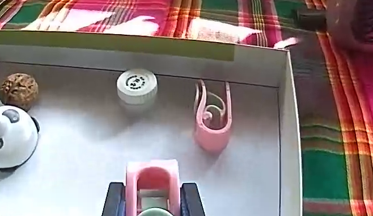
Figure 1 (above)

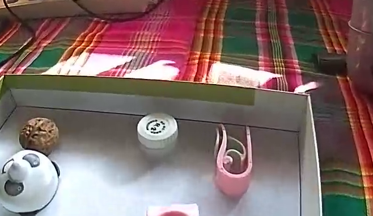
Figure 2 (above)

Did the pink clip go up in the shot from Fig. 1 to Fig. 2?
no
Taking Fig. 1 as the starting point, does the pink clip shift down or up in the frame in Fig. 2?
down
